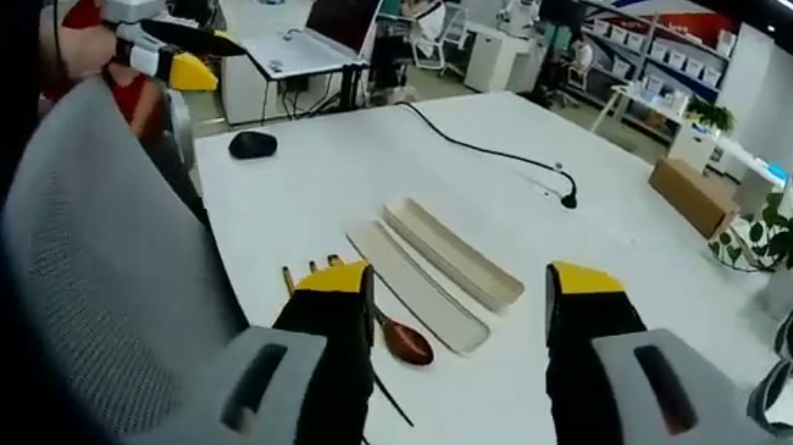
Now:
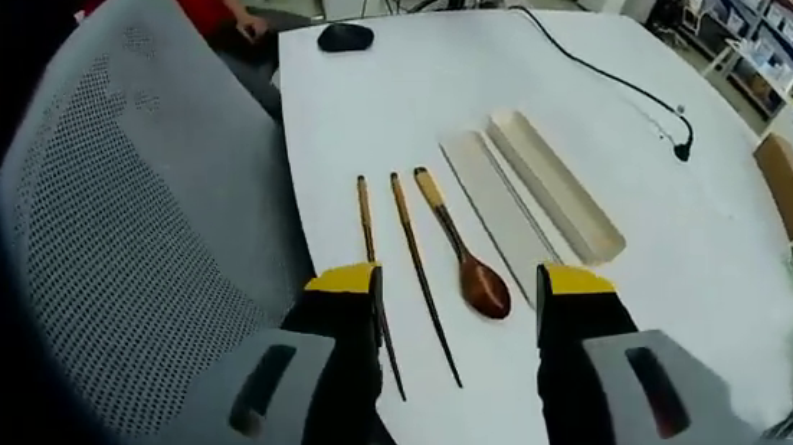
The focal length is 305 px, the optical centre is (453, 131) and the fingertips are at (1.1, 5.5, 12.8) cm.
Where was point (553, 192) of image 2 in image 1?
[449, 258]
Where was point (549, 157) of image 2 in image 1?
[441, 231]
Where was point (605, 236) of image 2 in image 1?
[503, 286]
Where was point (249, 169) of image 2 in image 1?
[184, 259]
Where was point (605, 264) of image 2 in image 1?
[509, 306]
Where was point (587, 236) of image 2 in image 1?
[487, 288]
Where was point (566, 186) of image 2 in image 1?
[460, 252]
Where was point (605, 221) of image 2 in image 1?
[501, 273]
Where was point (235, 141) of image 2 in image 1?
[170, 236]
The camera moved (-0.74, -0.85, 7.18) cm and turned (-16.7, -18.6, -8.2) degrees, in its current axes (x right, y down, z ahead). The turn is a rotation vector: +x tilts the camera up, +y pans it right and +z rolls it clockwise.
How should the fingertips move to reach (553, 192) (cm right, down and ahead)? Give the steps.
In image 1: (449, 258)
Lens distortion: too large to triangulate
Estimated depth ≈ 34.5 cm
Right of the camera ≈ 11.9 cm
Down from the camera ≈ 7.3 cm
Offset = (right, down, depth) - fingertips = (11.9, 7.3, 34.5) - (1.1, 5.5, 12.8) = (10.8, 1.8, 21.7) cm
If I closed now, would that point be between the fingertips? no
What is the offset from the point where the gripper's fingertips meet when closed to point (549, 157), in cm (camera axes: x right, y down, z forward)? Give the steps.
In image 1: (441, 231)
Lens distortion: too large to triangulate
Estimated depth ≈ 37.0 cm
Right of the camera ≈ 12.0 cm
Down from the camera ≈ 3.3 cm
Offset = (right, down, depth) - fingertips = (12.0, 3.3, 37.0) - (1.1, 5.5, 12.8) = (10.9, -2.2, 24.2) cm
If I closed now, would that point be between the fingertips? no
